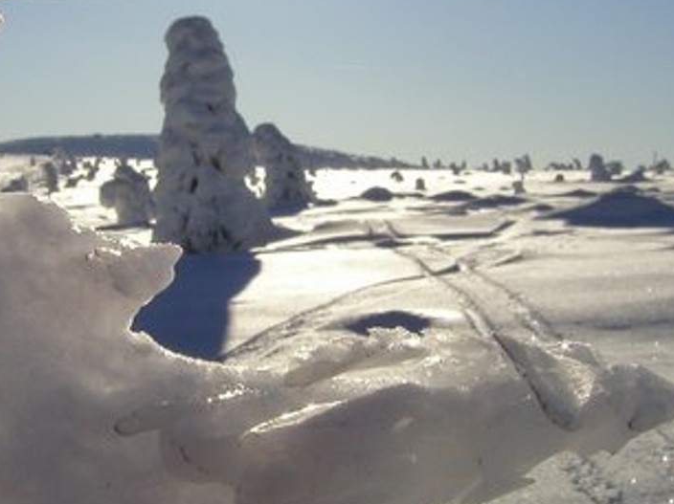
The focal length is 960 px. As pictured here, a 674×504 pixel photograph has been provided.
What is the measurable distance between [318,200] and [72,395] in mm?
16326

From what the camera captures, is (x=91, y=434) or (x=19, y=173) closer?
(x=91, y=434)

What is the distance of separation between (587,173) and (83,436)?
28.4 m

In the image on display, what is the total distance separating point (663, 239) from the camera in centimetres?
903

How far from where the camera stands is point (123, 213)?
15152mm

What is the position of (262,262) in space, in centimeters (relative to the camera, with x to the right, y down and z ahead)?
(-64, 9, 819)

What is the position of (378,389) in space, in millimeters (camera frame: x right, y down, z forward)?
(48, 165, 1198)

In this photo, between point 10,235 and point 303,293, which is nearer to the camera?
point 10,235

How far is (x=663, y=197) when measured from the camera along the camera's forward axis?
15.1 meters

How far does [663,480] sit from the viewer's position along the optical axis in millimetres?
2896

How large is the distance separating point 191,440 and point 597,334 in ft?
12.9

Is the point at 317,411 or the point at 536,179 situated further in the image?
the point at 536,179

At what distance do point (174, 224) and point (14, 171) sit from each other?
20.0m

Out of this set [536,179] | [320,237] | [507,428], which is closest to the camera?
[507,428]

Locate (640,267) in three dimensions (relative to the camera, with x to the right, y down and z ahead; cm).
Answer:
(207, 9, 693)

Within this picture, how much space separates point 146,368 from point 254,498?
0.65ft

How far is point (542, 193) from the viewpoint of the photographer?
49.9 ft

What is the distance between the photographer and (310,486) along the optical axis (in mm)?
1146

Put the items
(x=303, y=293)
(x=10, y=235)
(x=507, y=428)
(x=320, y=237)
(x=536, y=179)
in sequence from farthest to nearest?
(x=536, y=179), (x=320, y=237), (x=303, y=293), (x=507, y=428), (x=10, y=235)

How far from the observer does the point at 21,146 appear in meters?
74.0

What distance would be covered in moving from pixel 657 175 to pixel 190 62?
16355mm

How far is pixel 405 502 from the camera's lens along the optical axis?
1.22 meters

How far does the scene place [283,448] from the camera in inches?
45.5
